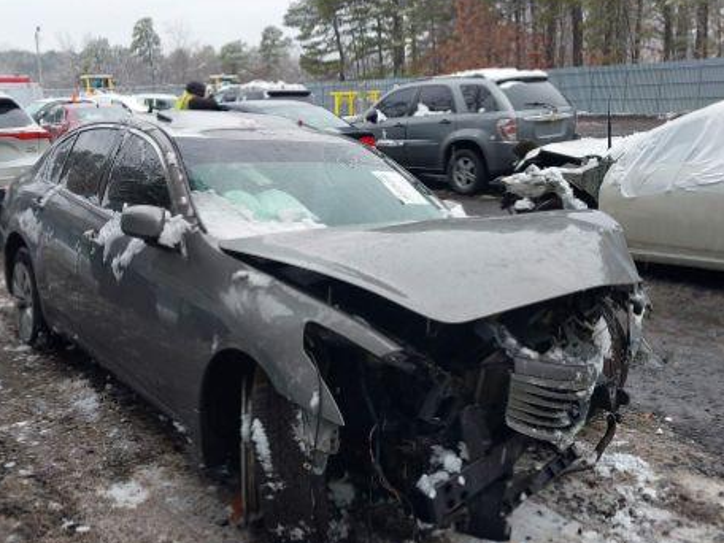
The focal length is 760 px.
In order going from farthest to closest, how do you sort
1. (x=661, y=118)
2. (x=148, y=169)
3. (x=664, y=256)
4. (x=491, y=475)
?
(x=661, y=118), (x=664, y=256), (x=148, y=169), (x=491, y=475)

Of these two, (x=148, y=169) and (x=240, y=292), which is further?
(x=148, y=169)

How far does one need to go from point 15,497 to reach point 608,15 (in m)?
31.9

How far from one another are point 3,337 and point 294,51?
249ft

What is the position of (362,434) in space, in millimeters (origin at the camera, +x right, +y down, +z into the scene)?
(3, 607, 2804)

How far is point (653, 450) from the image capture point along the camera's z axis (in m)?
3.84

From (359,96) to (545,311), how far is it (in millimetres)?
29306

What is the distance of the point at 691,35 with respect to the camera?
32.7 meters

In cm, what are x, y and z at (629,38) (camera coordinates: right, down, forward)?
(1188, -1033, 3397)

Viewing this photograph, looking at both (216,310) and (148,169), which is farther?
(148,169)

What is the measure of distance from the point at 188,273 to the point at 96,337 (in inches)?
46.2

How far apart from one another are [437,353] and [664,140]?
509 cm

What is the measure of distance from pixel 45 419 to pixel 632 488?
313 cm

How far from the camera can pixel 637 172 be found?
7.02 meters

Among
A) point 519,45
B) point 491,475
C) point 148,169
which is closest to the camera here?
point 491,475

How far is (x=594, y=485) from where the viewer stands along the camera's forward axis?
3491mm

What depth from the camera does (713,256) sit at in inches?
255

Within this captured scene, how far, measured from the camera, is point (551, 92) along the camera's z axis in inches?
462

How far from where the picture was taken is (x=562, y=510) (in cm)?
327

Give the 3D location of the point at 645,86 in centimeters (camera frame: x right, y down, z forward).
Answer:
(916, -598, 2471)

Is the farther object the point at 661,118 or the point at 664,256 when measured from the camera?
the point at 661,118

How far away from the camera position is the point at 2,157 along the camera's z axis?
841 cm

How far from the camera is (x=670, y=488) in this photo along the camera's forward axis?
3467mm
